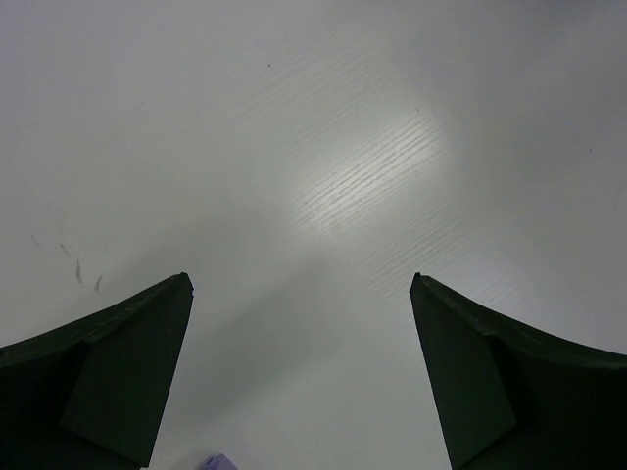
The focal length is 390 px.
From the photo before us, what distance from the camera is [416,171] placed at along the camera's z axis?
12.48 inches

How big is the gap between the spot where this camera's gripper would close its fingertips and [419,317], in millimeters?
47

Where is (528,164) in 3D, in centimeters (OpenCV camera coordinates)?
(18.0, -6.1, 32.5)

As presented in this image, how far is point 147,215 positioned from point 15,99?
0.427 ft

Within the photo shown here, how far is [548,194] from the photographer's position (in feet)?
1.076

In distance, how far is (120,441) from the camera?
0.095 m

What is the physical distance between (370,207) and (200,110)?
0.511 feet

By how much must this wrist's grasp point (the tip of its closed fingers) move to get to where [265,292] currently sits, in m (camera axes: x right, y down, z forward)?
(-0.034, 0.027, 0.160)

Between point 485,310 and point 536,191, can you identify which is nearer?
point 485,310

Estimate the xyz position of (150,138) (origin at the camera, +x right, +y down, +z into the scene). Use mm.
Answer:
(-130, -76, 297)

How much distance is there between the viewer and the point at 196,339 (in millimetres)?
306

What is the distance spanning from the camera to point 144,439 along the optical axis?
10.9 centimetres

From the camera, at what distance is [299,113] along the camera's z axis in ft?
1.007

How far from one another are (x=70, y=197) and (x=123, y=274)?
0.236 ft

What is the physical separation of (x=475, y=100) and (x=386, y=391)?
0.837 feet

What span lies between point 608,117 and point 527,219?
116 millimetres

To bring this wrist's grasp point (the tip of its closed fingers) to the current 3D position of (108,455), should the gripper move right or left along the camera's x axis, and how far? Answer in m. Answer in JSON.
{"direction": "left", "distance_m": 0.043}

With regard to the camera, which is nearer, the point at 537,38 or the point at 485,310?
the point at 485,310

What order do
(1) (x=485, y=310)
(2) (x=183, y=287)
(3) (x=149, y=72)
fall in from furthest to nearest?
(3) (x=149, y=72), (2) (x=183, y=287), (1) (x=485, y=310)

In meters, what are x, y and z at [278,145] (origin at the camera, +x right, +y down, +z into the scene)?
(-0.031, -0.072, 0.306)

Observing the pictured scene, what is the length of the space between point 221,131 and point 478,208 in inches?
8.67

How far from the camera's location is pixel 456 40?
31.6 cm

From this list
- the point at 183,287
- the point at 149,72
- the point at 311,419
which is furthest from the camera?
the point at 311,419

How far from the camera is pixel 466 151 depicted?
0.320 meters

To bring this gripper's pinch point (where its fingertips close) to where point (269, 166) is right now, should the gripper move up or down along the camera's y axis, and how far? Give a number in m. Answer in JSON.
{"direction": "up", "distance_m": 0.073}

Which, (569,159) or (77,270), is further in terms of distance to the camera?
(569,159)

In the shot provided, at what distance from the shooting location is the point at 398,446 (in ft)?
1.062
